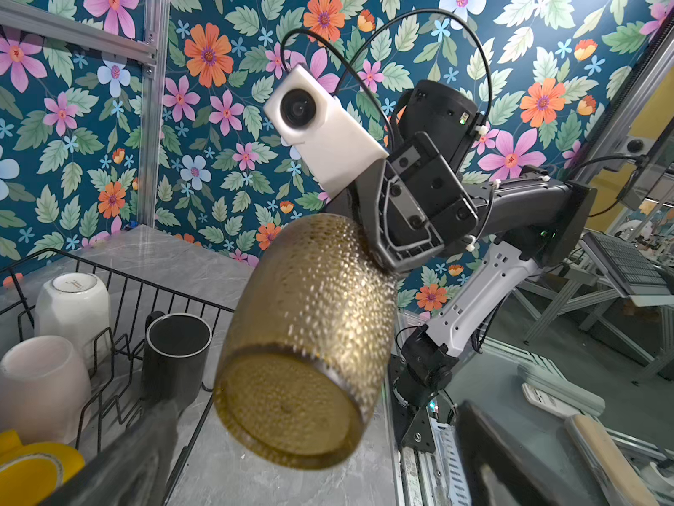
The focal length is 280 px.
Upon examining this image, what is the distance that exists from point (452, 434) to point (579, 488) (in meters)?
0.245

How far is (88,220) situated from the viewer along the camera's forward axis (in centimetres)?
61.7

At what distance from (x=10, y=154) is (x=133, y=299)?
293mm

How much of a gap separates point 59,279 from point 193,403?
0.244 metres

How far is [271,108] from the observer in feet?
0.575

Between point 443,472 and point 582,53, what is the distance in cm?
78.8

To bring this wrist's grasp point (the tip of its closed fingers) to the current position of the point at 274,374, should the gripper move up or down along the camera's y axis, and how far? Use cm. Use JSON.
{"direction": "up", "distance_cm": 1.7}

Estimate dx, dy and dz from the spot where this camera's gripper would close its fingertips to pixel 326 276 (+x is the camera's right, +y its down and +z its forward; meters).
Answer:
(0.003, -0.044, 0.009)

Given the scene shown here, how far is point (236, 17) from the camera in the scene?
2.012 ft

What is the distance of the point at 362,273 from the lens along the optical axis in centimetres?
11.2

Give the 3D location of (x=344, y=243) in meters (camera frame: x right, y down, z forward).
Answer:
(0.003, -0.003, 0.120)

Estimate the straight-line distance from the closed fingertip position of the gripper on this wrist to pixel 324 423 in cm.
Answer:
0.5

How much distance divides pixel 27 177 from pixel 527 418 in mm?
1103

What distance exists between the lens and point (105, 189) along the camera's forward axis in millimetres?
637

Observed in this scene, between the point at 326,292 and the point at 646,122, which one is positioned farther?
the point at 646,122

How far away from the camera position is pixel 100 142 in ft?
1.926

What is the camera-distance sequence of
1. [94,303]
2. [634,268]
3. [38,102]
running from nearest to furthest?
[94,303] → [38,102] → [634,268]

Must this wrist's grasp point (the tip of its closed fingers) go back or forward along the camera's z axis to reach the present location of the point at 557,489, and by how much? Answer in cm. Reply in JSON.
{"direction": "back", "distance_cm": 3.2}

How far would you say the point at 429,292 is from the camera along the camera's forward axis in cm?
82.9

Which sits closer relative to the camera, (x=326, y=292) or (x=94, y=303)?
(x=326, y=292)

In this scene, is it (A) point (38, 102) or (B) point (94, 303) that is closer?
(B) point (94, 303)

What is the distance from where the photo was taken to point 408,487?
437mm

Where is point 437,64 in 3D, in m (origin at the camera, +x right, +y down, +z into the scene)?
(0.211, -0.377, 0.625)

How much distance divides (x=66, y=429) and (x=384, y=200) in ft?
1.332

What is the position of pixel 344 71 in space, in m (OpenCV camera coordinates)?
(0.014, -0.381, 0.639)

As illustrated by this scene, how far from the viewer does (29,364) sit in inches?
10.13

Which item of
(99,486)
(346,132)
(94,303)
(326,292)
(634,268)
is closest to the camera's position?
(99,486)
